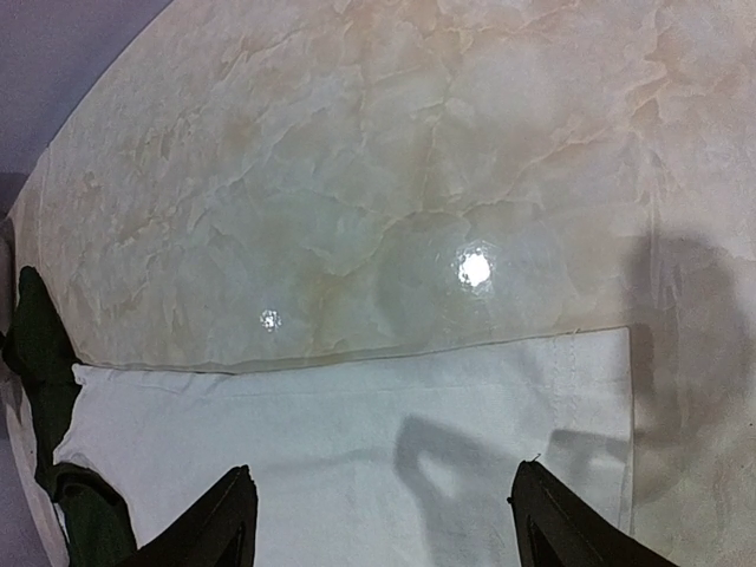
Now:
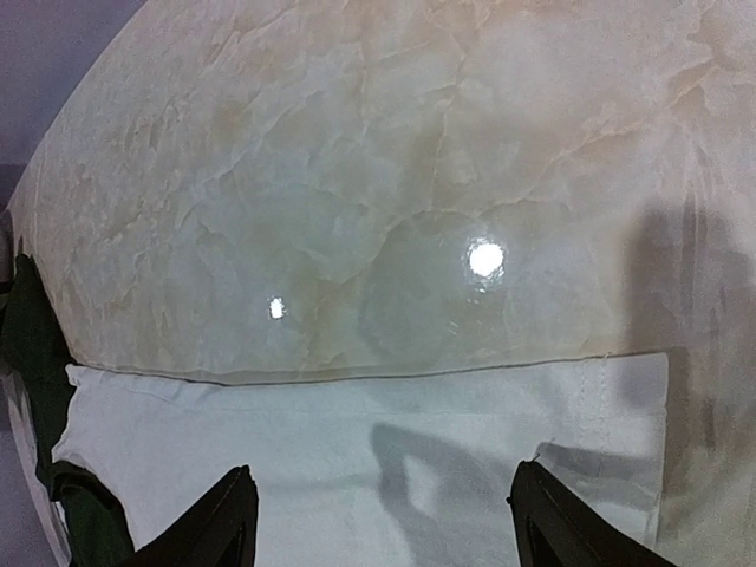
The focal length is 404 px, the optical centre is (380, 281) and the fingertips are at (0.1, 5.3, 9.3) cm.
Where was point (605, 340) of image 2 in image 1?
[574, 318]
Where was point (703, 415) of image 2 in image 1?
[667, 382]
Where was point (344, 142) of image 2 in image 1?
[346, 153]
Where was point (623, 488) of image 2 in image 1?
[597, 451]
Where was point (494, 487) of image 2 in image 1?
[481, 453]
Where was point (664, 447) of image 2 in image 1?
[631, 411]
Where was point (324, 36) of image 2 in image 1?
[327, 58]
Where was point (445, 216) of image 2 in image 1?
[434, 216]
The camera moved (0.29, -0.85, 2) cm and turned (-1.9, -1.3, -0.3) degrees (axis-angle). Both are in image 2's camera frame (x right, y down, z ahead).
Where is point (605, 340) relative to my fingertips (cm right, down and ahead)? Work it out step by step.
In image 1: (574, 318)
Lens distortion: too large to triangulate
Depth by eye: about 10.3 cm
Right of the camera: about 6.5 cm
Down from the camera: about 1.7 cm
Offset = (right, down, depth) - fingertips = (6.5, 1.7, 10.3) - (0.1, 5.3, 9.3) = (6.4, -3.6, 1.0) cm
Between the fingers? no
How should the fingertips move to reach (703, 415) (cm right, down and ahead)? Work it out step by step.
In image 1: (667, 382)
Lens distortion: too large to triangulate
Depth by eye: about 8.8 cm
Right of the camera: about 9.6 cm
Down from the camera: about 3.9 cm
Offset = (right, down, depth) - fingertips = (9.6, 3.9, 8.8) - (0.1, 5.3, 9.3) = (9.5, -1.4, -0.5) cm
Between the fingers? no
